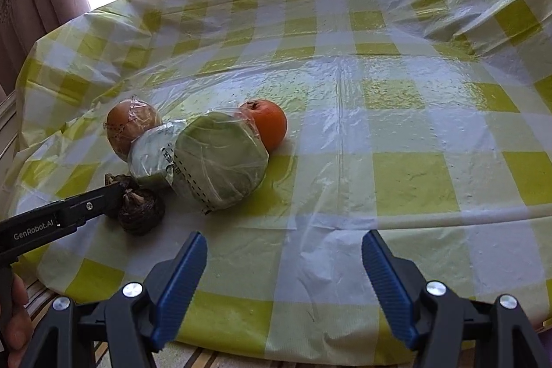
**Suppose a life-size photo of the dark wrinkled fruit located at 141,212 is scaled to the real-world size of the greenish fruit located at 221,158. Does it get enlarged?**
Yes.

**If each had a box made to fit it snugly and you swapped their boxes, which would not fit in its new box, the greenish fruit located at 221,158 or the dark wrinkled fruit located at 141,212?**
The greenish fruit.

